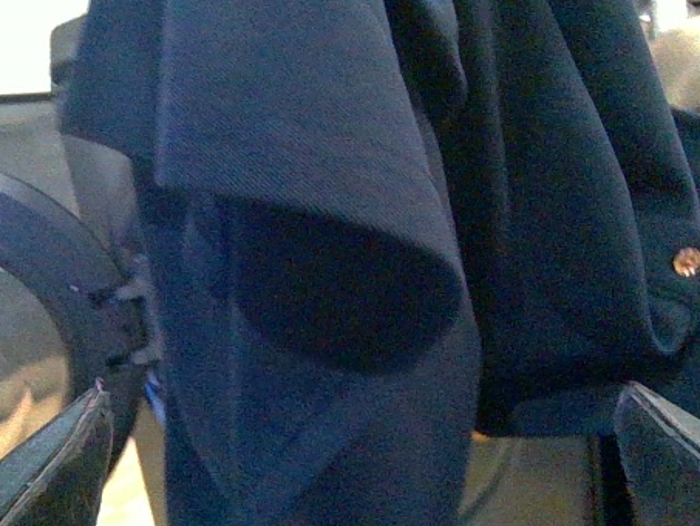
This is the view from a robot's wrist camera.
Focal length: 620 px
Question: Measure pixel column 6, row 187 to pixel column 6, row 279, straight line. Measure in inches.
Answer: 3.9 in

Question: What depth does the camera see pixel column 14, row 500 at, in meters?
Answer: 0.069 m

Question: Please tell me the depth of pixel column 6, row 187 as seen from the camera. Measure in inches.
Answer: 24.3 in

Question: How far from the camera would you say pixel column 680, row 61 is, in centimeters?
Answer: 40.3 cm

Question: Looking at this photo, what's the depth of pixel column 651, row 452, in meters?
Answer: 0.091 m

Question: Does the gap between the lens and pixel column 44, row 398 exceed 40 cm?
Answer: yes

